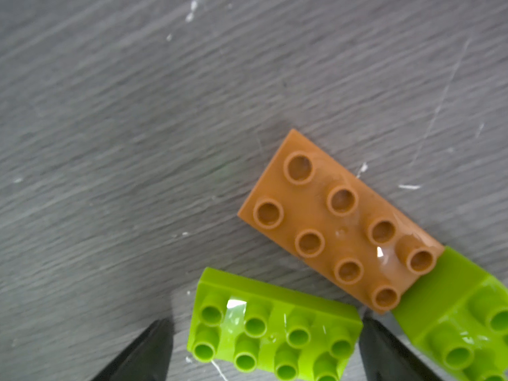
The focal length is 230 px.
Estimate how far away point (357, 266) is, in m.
0.075
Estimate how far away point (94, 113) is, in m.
0.075
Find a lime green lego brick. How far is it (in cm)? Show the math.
Location: (265, 327)
Opposite edges: (263, 369), (284, 288)
Size in pixels = √((284 − 263)² + (369 − 288)²) = 84 px
True size ≈ 3.0 cm
Depth = focal length × true size ÷ size in pixels = 230 × 3.0 ÷ 84 = 8.2 cm
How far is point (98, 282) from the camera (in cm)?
9.3
